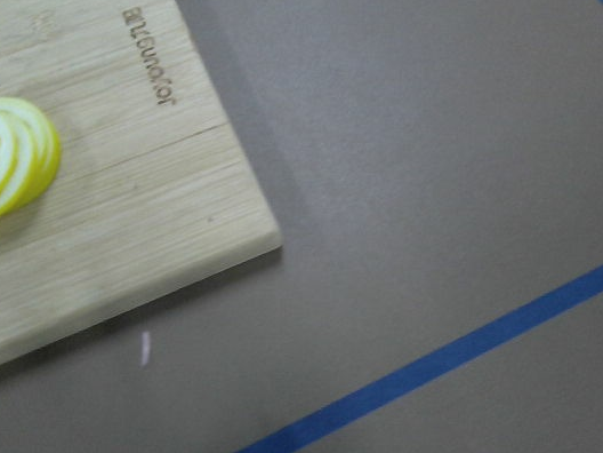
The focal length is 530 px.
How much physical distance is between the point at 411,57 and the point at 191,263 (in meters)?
0.16

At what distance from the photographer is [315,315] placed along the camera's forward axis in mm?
231

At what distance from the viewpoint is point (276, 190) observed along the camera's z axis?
0.26 m

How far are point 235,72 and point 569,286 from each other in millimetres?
197

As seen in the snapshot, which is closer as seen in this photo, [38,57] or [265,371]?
[265,371]

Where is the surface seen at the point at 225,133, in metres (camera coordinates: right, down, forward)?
(-0.036, -0.044, 0.252)

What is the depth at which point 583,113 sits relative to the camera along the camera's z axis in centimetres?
26.4

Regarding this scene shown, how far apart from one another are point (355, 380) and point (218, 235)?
0.280 feet

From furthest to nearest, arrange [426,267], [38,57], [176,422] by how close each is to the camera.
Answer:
[38,57]
[426,267]
[176,422]

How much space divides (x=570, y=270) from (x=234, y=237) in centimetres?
15.0

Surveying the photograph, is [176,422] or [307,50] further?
[307,50]

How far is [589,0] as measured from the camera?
0.29 m

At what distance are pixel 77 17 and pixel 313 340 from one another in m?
0.21

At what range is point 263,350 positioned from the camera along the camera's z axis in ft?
0.74

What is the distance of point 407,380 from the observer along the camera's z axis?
0.713 ft

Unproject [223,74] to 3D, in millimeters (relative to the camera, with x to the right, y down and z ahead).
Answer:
(-42, -82, 287)

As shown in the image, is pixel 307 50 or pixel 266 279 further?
pixel 307 50

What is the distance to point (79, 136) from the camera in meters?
0.26

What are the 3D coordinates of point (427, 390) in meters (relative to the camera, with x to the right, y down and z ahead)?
(0.052, 0.067, 0.215)

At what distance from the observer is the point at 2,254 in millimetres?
233

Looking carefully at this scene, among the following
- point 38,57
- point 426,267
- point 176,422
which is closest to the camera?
point 176,422

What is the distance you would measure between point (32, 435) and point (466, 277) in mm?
195

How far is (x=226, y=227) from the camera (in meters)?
0.23
